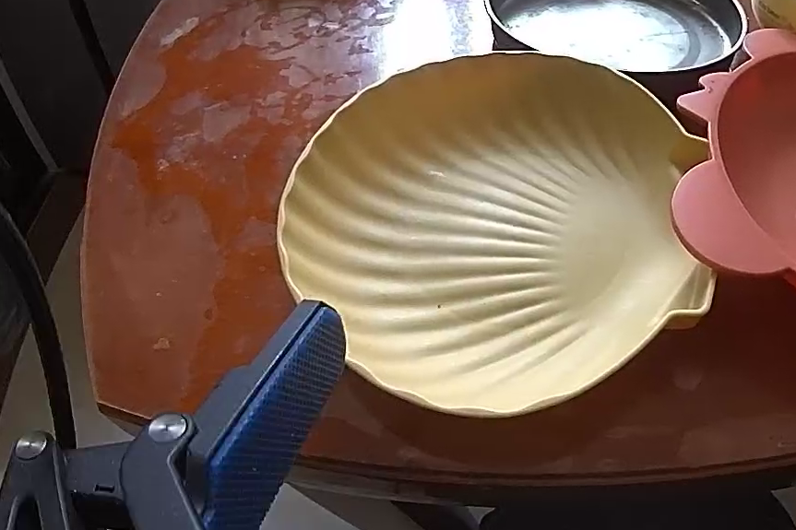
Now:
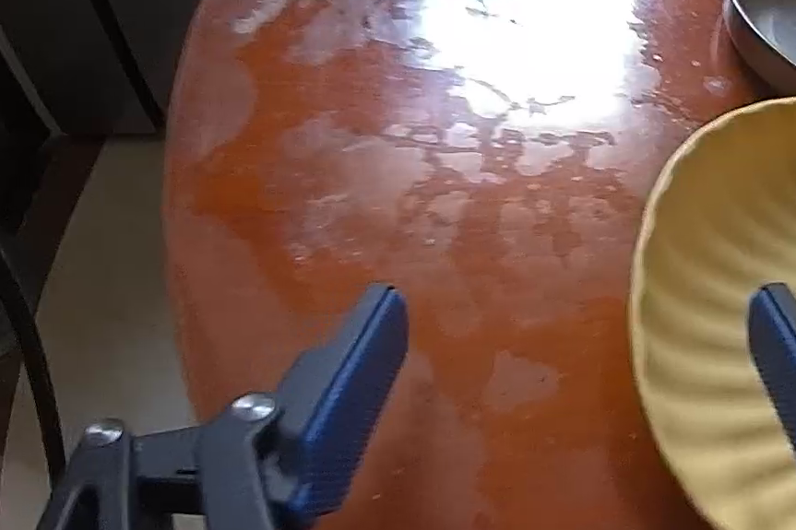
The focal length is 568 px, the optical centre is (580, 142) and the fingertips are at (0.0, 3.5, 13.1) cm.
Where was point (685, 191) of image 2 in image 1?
[345, 130]
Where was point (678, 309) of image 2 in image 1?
[327, 206]
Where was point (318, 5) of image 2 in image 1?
[218, 24]
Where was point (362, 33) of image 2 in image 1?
[239, 40]
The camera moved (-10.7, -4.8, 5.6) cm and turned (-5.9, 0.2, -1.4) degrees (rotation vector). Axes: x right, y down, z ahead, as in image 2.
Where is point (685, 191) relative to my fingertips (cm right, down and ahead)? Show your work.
Match in image 1: (345, 130)
Lens distortion: small
With the camera's turn undone = (345, 130) rotated by (5.9, -0.2, 1.4) degrees = (342, 65)
Disparity in x = 342 - 685 = -343 px
Pixels from centre = 342 - 580 = -238 px
Depth = (focal length · move right - pixels from centre · move ahead) / disparity = (568 · (-10.7) - (-238) · 5.6) / (-343) = (-6077.6 - (-1332.8)) / (-343) = -4744.8 / (-343) = 13.8 cm
Right of the camera = (x - centre x) · depth / focal length = (685 - 580) · 13.8 / 568 = 2.6 cm
Down from the camera = (y - centre y) · depth / focal length = (191 - 142) · 13.8 / 568 = 1.2 cm
From the fingertips = (right, down, depth) - fingertips = (2.6, 1.2, 13.8) - (0.0, 3.5, 13.1) = (2.6, -2.3, 0.7) cm
Between the fingers? no
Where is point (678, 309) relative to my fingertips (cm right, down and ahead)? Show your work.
Match in image 1: (327, 206)
Lens distortion: large, but it has little effect on this depth
With the camera's turn undone = (327, 206) rotated by (5.9, -0.2, 1.4) degrees = (325, 141)
Disparity in x = 325 - 678 = -353 px
Pixels from centre = 325 - 580 = -255 px
Depth = (focal length · move right - pixels from centre · move ahead) / disparity = (568 · (-10.7) - (-255) · 5.6) / (-353) = (-6077.6 - (-1428)) / (-353) = -4649.6 / (-353) = 13.2 cm
Right of the camera ≈ 2.4 cm
Down from the camera ≈ 4.1 cm
From the fingertips = (right, down, depth) - fingertips = (2.4, 4.1, 13.2) - (0.0, 3.5, 13.1) = (2.4, 0.6, 0.1) cm
Between the fingers? maybe
